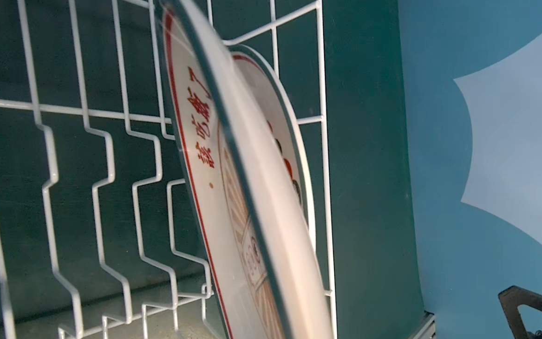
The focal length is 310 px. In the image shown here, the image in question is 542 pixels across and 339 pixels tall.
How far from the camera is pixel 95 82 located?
0.263m

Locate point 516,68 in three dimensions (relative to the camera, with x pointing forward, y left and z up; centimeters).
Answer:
(46.0, -40.0, 15.5)

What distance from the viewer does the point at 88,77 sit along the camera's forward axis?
0.855 feet

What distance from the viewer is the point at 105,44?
0.268 m

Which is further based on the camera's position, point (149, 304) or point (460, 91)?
point (460, 91)

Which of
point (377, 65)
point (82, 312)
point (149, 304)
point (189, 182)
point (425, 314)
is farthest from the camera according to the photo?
point (425, 314)

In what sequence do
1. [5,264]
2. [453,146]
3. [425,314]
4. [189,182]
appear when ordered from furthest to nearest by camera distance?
[425,314]
[453,146]
[5,264]
[189,182]

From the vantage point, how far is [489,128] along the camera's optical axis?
499 millimetres

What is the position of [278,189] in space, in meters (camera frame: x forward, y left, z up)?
(0.069, -0.002, -0.004)

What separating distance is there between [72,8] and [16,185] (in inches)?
4.61

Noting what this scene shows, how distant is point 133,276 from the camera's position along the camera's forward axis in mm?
273

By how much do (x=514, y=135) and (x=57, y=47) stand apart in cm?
59.6

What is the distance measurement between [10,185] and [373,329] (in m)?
0.482

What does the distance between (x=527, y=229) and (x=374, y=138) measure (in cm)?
32.0

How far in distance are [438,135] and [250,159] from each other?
59.7 cm

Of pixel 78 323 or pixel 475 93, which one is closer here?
pixel 78 323

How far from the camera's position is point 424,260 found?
0.620 metres

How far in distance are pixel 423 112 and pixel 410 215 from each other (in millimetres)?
192

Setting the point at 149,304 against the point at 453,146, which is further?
the point at 453,146

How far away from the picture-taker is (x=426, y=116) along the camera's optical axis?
577mm

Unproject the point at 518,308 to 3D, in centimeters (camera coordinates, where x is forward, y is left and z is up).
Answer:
(20.0, -19.1, -10.0)

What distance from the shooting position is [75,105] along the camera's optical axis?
0.840 feet

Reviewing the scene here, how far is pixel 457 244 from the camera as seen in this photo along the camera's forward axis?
0.563m
